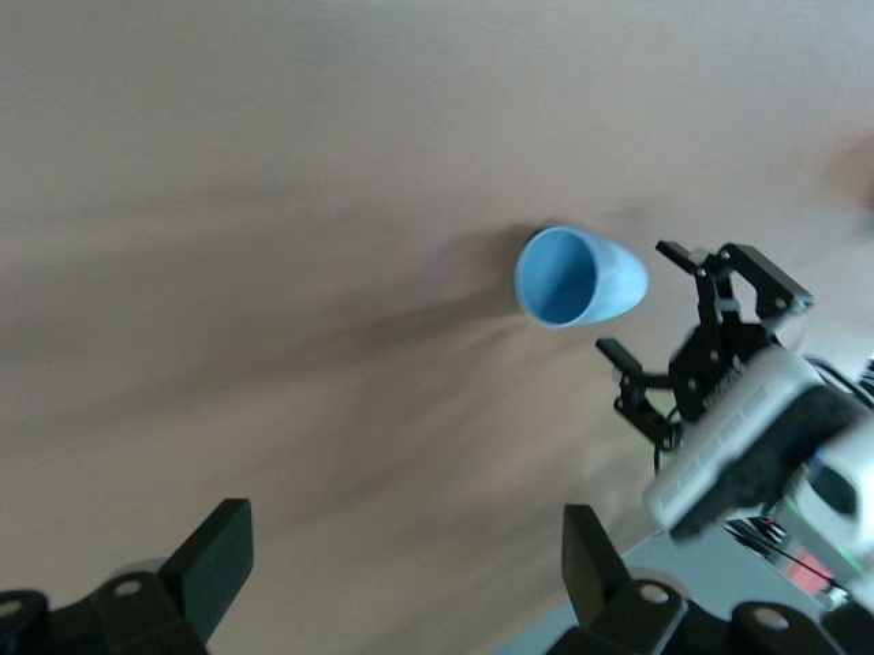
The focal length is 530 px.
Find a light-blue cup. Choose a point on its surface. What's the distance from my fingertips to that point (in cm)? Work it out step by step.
Where the fingertips would meet: pixel (408, 533), depth ≈ 16.4 cm
Light-blue cup: pixel (578, 279), depth ≈ 44.0 cm
Forward = object depth - fingertip depth = 44.0 - 16.4 = 27.6 cm
Right of the fingertips ≈ 12.4 cm
Down from the fingertips ≈ -10.7 cm
Distance = √(forward² + right² + down²) = √(27.6² + 12.4² + (-10.7)²) = 32.1 cm
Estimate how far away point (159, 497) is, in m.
0.346
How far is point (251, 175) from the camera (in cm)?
28.6
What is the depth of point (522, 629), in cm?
82.6
